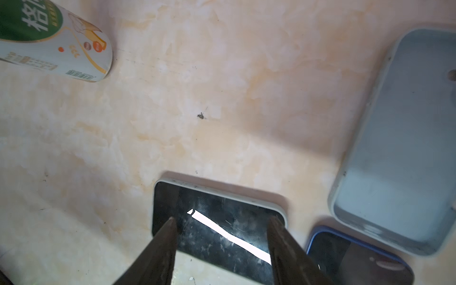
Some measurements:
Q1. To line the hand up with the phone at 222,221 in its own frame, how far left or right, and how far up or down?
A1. 0.1 centimetres to the left and 5.9 centimetres down

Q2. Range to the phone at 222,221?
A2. 16.6 centimetres

